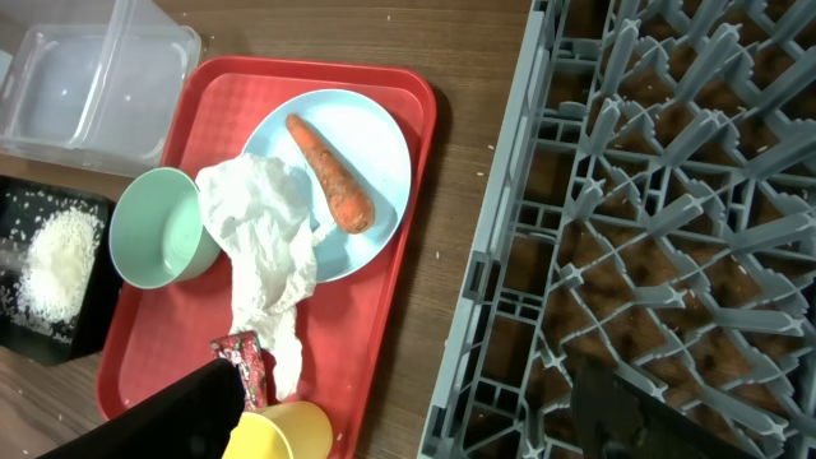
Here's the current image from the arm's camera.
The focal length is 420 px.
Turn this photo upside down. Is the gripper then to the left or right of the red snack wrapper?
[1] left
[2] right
[1] left
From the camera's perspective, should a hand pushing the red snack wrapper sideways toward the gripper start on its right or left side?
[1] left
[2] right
[1] left
